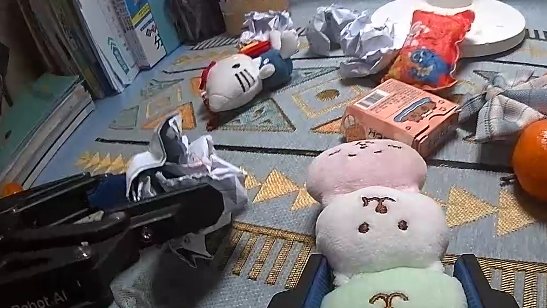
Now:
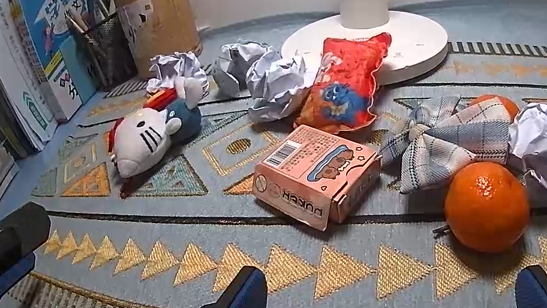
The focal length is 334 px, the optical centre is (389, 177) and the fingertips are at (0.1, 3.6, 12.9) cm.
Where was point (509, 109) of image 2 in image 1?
out of view
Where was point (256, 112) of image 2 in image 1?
[347, 66]
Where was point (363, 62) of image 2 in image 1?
[448, 33]
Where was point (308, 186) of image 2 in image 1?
[393, 125]
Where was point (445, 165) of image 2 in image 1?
[516, 121]
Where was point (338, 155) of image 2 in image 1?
[423, 105]
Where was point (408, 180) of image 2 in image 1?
[482, 130]
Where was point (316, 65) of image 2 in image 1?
[405, 32]
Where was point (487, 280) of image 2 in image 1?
[543, 227]
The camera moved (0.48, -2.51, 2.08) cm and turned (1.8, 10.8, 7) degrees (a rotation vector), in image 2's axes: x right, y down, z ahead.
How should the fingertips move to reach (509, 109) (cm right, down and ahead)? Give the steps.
In image 1: out of view, so can't triangulate
Estimated depth ≈ 16.3 cm
Right of the camera ≈ 6.2 cm
Down from the camera ≈ -3.5 cm
Offset = (right, down, depth) - fingertips = (6.2, -3.5, 16.3) - (0.1, 3.6, 12.9) = (6.1, -7.1, 3.4) cm
Between the fingers? no
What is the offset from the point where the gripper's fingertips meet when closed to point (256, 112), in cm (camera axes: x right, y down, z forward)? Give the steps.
In image 1: (347, 66)
Lens distortion: small
Corrected for the turn = (347, 66) rotated by (-1.8, -10.8, -7) degrees = (268, 83)
Parallax in y = 83 - 112 = -29 px
Pixels from centre = 83 - 177 = -94 px
Depth = (focal length * move down - pixels from centre * move ahead) / parallax = (334 * (-2.51) - (-94) * 2.08) / (-29) = (-838.34 - (-195.52)) / (-29) = -642.82 / (-29) = 22.2 cm
Right of the camera ≈ -9.4 cm
Down from the camera ≈ -4.6 cm
Offset = (right, down, depth) - fingertips = (-9.4, -4.6, 22.2) - (0.1, 3.6, 12.9) = (-9.5, -8.2, 9.3) cm
Between the fingers? no
